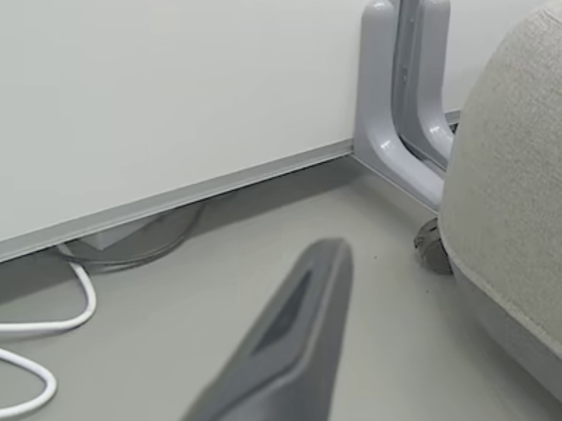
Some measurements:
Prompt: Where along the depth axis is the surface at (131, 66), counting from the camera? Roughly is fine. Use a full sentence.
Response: The estimated depth of the surface at (131, 66) from the camera is 63 centimetres.

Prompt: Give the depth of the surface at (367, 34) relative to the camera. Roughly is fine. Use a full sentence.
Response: The surface at (367, 34) appears at a camera distance of 73 centimetres.

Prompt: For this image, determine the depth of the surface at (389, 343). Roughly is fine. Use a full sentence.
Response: The range from the camera to the surface at (389, 343) is 65 centimetres.

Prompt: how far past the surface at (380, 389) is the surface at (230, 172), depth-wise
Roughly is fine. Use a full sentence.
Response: Along the viewing axis, the surface at (230, 172) lies beyond the surface at (380, 389) by 13 centimetres.

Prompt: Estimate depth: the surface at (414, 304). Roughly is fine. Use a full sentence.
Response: From where the picture was taken, the surface at (414, 304) is about 69 centimetres away.

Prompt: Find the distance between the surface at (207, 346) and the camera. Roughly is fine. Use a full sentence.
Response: Looking through the camera, the surface at (207, 346) is about 66 centimetres away.

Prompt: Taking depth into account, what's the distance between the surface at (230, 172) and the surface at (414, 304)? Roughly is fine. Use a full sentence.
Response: The straight-line distance between the surface at (230, 172) and the surface at (414, 304) is 23 centimetres.

